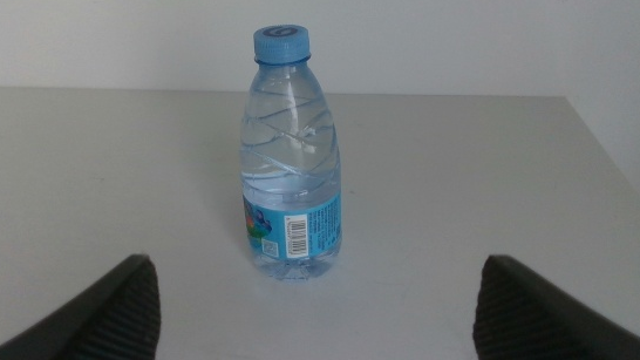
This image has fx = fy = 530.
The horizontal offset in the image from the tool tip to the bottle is 0.7cm left.
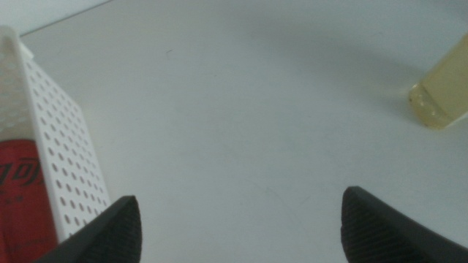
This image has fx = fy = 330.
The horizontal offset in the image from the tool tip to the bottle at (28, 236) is 20.0cm left.
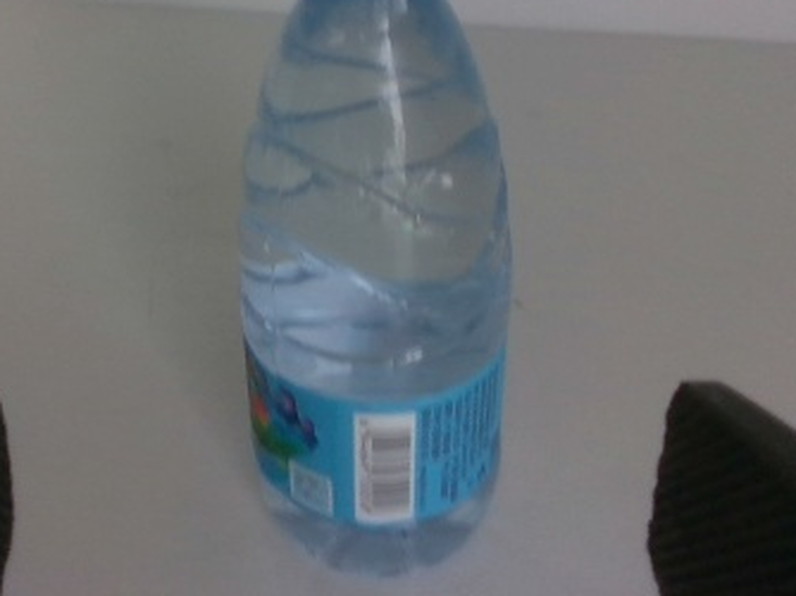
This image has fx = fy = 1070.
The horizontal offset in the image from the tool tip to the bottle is 1.6cm right.
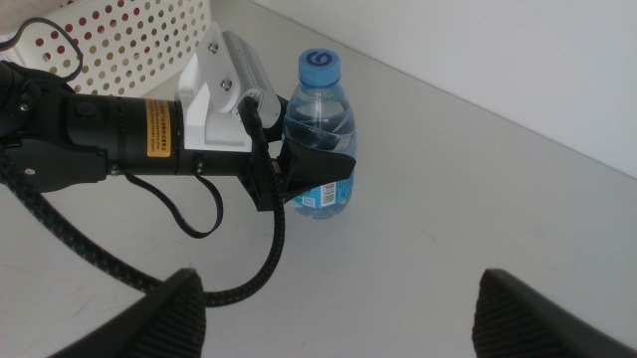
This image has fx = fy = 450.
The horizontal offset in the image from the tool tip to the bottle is 0.5cm left.
